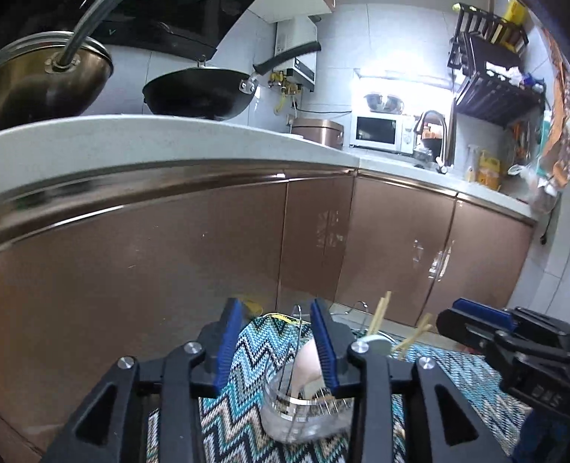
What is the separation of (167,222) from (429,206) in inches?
36.41

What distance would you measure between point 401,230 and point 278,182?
70.3 cm

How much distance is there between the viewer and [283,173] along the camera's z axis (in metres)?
0.406

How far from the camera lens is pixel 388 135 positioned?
1248 mm

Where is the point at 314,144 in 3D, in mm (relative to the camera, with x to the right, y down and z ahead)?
(65, -190, 475)

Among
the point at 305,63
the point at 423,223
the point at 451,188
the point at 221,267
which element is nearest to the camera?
the point at 221,267

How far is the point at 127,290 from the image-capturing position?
18.3cm

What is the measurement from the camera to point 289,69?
1.072 metres

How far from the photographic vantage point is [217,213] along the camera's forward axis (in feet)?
0.924

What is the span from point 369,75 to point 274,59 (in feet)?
4.006

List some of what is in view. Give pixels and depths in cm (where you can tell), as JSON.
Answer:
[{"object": "pink spoon", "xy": [308, 366]}, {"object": "chopsticks", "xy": [379, 314], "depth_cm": 22.9}]

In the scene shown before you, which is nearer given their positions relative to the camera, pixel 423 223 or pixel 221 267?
pixel 221 267

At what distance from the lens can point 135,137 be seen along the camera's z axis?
15.5cm

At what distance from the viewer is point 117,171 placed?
0.154m

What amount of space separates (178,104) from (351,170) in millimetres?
671

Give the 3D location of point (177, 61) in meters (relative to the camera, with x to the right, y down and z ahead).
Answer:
(-0.401, -0.661, 0.630)

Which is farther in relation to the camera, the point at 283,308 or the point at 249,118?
the point at 249,118

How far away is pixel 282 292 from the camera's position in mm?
522
